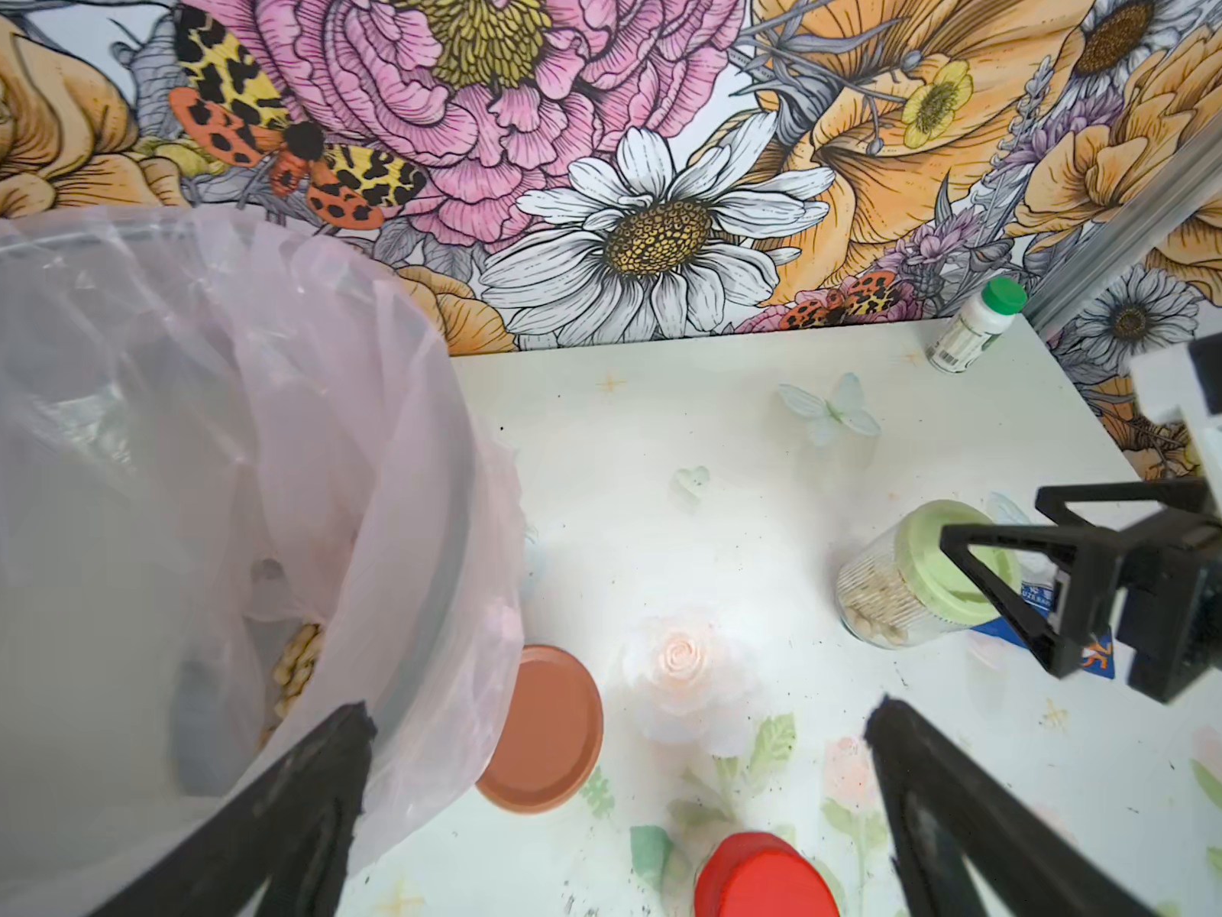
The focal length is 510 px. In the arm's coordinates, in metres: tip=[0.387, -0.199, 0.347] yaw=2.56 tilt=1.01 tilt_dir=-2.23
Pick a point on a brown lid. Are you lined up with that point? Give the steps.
Brown lid: at (541, 730)
Spot straight below the gripper: (584, 760)
Offset right in the picture ≈ -0.025 m
Offset up in the picture ≈ 0.015 m
Picture right, in the arm's axes = (cos(yaw), sin(yaw)) = (cos(2.56), sin(2.56)) = (-0.836, 0.549)
Picture up, in the arm's axes = (-sin(yaw), cos(yaw)) = (-0.549, -0.836)
Move = offset right * picture right + offset up * picture up = -0.025 * (-0.836, 0.549) + 0.015 * (-0.549, -0.836) = (0.013, -0.026) m
Target = tip + move = (0.387, -0.199) + (0.013, -0.026) = (0.400, -0.225) m
Distance to move = sqrt(0.013^2 + (-0.026)^2) = 0.029 m
Lined up (within 0.02 m)? 0.029 >= 0.02, so no
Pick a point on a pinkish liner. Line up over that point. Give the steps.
Pinkish liner: at (150, 475)
Spot straight below the gripper: (584, 760)
Offset right in the picture ≈ -0.224 m
Offset up in the picture ≈ 0.116 m
Picture right, in the arm's axes = (cos(yaw), sin(yaw)) = (cos(2.56), sin(2.56)) = (-0.836, 0.549)
Picture up, in the arm's axes = (-sin(yaw), cos(yaw)) = (-0.549, -0.836)
Move = offset right * picture right + offset up * picture up = -0.224 * (-0.836, 0.549) + 0.116 * (-0.549, -0.836) = (0.124, -0.220) m
Target = tip + move = (0.387, -0.199) + (0.124, -0.220) = (0.511, -0.419) m
Distance to move = sqrt(0.124^2 + (-0.220)^2) = 0.253 m
Lined up to begin with (within 0.02 m)? 0.253 >= 0.02, so no
